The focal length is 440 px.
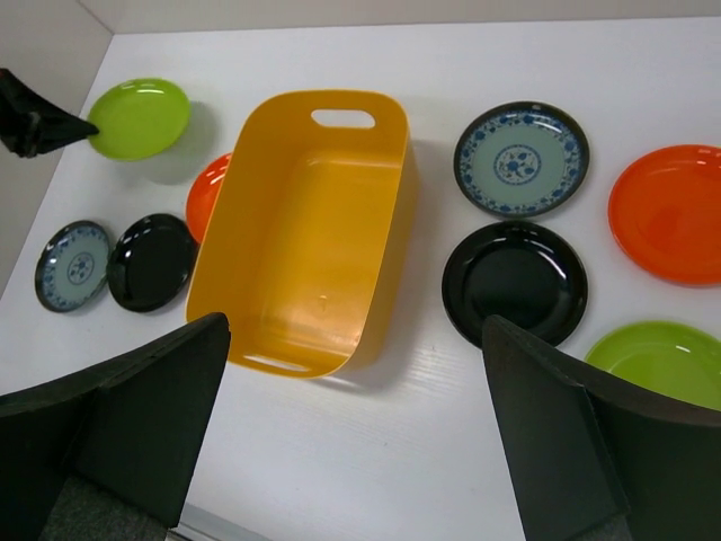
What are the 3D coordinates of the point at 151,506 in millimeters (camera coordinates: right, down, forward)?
(-49, 54, 99)

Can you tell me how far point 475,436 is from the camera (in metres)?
0.460

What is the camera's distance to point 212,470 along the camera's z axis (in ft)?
1.762

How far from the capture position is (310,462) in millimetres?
504

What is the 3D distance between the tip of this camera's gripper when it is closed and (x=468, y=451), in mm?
370

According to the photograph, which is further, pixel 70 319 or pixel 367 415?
pixel 70 319

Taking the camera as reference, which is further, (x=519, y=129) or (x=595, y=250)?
(x=519, y=129)

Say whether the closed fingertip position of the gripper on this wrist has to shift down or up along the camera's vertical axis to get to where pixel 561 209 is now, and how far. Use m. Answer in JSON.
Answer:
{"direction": "up", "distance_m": 0.085}

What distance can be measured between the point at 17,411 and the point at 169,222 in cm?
63.3

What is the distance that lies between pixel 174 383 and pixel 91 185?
0.778 m

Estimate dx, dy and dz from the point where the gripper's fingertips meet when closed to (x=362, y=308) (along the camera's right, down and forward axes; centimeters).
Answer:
(-0.4, 3.0, 38.4)

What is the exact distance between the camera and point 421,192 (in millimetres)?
555

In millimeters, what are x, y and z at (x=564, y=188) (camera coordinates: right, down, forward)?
(219, -89, 497)

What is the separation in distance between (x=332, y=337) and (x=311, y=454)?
0.445 feet

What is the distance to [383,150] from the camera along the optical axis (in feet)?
1.853

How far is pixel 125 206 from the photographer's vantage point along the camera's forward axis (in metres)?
0.703

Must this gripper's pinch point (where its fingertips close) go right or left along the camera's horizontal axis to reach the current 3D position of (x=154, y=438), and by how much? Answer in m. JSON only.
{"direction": "left", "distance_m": 0.043}

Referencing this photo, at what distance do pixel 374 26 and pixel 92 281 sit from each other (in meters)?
0.577

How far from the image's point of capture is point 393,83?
615mm

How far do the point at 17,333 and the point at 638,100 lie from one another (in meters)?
0.944

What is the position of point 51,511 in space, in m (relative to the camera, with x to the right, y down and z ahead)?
(-0.051, 0.039, 0.070)

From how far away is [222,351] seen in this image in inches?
5.69

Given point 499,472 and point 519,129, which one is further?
point 519,129

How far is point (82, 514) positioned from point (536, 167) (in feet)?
1.744

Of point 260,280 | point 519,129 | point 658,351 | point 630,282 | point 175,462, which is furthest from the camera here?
point 260,280

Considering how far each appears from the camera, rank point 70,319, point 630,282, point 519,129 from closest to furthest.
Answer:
point 630,282 → point 519,129 → point 70,319

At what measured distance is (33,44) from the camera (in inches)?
28.54
